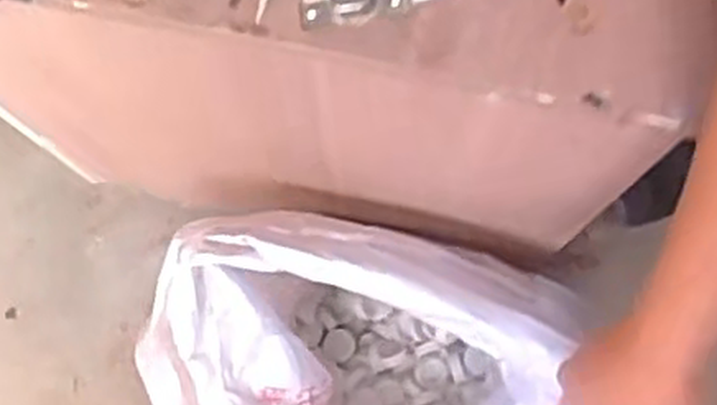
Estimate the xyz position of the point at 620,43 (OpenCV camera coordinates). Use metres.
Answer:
(0.145, -0.088, 0.537)

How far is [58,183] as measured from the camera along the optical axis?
139.1 cm

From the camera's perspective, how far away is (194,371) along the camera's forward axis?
95.6cm

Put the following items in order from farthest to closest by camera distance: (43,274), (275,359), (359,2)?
(43,274), (275,359), (359,2)

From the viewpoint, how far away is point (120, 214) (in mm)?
1432

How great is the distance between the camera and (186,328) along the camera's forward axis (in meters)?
0.949

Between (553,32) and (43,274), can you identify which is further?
(43,274)

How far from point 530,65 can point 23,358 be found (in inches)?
42.10

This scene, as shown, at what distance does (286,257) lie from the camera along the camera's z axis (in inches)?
33.95

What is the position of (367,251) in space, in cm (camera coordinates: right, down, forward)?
(0.8, 4.3, 86.9)

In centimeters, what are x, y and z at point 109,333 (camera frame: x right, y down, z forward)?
(-36.4, 19.0, 143.9)

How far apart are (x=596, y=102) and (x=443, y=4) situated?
10.0 cm

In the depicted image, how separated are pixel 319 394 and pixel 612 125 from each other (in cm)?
49.1

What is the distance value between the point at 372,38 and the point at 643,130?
0.160m

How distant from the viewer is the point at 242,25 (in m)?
0.544

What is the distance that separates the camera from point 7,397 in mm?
1361

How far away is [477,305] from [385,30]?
38.9 cm

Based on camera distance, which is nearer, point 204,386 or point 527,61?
point 527,61

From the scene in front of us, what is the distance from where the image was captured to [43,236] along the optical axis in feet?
4.583

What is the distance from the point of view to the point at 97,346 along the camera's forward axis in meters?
1.431

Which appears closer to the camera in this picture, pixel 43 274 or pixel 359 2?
pixel 359 2

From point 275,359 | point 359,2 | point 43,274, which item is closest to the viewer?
point 359,2
